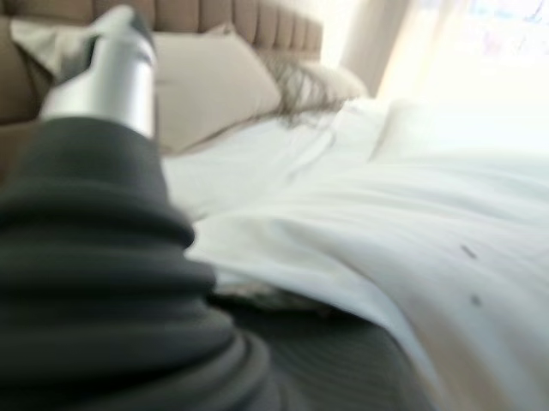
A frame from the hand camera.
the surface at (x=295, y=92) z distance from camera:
988 mm
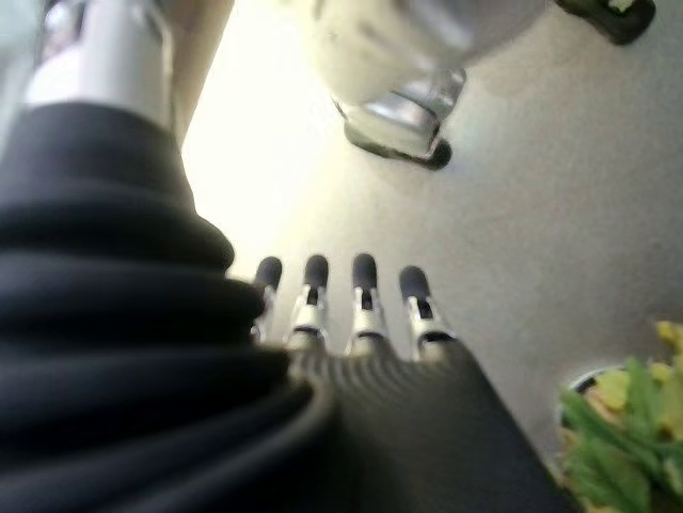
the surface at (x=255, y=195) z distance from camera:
586 mm
